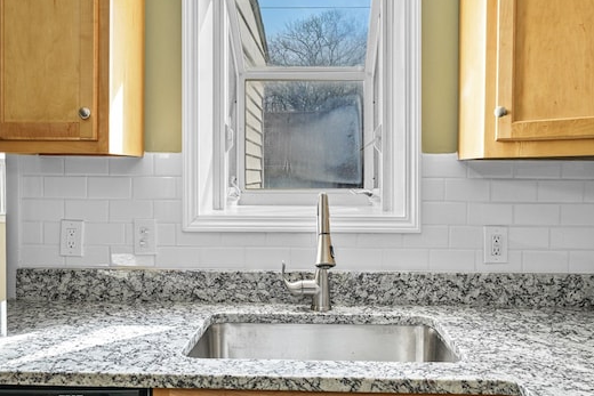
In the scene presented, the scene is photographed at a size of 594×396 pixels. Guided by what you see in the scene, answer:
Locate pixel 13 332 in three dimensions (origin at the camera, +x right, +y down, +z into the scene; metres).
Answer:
(-0.76, 0.36, 1.79)

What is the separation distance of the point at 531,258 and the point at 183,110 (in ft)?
4.11

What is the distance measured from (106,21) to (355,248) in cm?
105

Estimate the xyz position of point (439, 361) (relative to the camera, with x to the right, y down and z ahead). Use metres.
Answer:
(0.41, 0.47, 1.88)

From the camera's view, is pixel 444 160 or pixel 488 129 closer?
pixel 488 129

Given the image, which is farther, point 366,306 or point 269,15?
point 269,15

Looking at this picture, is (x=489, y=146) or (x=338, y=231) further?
(x=338, y=231)

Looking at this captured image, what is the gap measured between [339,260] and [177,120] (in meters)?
0.72

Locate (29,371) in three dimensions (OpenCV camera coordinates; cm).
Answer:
(-59, 38, 147)

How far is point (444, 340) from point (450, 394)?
0.38 metres

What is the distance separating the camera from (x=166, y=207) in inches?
87.9

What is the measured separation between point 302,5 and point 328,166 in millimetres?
637

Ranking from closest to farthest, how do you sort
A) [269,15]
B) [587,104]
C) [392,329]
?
[587,104], [392,329], [269,15]

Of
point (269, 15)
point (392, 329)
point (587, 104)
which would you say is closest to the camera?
point (587, 104)

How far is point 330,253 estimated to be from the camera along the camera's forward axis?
202 cm

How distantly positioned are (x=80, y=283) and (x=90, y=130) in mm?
591

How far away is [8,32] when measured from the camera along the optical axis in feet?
6.21

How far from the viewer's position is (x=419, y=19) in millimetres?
2159

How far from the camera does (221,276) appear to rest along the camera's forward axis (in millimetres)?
2191

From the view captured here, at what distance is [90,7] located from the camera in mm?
1873

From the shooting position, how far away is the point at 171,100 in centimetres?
223

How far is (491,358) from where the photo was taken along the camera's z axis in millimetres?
1533

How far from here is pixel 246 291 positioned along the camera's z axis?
7.19 feet
